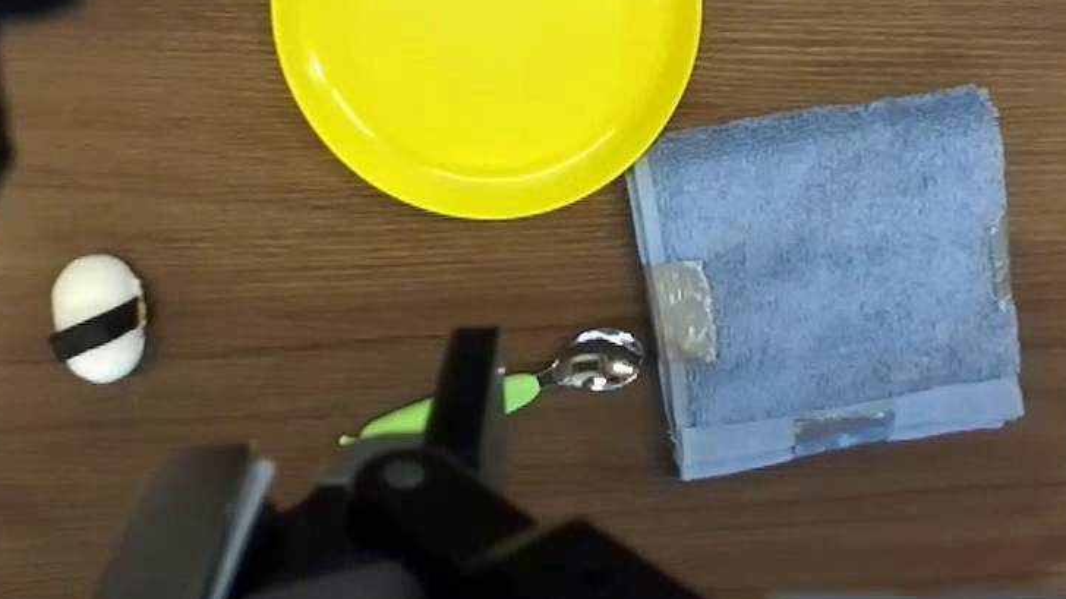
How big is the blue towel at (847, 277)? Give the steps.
Real span ≈ 17.4 cm
Edge pixels: (652, 311), (1007, 251)
Span in the image = √((1007 - 652)² + (311 - 251)²) = 360 px
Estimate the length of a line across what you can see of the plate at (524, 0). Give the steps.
Real span ≈ 18.9 cm
Edge pixels: (271, 0), (700, 0)
Span in the image = 700 - 271 = 429 px
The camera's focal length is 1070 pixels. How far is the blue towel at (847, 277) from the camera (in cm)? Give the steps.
Depth = focal length · real span / span in the image = 1070 · 17.4 / 360 = 51.7 cm
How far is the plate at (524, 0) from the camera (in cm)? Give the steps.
Depth = focal length · real span / span in the image = 1070 · 18.9 / 429 = 47.1 cm
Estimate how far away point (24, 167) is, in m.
0.496
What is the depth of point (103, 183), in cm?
50.1
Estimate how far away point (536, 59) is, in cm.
49.4
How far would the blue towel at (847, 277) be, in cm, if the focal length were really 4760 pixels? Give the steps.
Depth = focal length · real span / span in the image = 4760 · 17.4 / 360 = 230.1 cm
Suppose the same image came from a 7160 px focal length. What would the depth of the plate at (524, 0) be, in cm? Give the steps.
Depth = focal length · real span / span in the image = 7160 · 18.9 / 429 = 315.4 cm
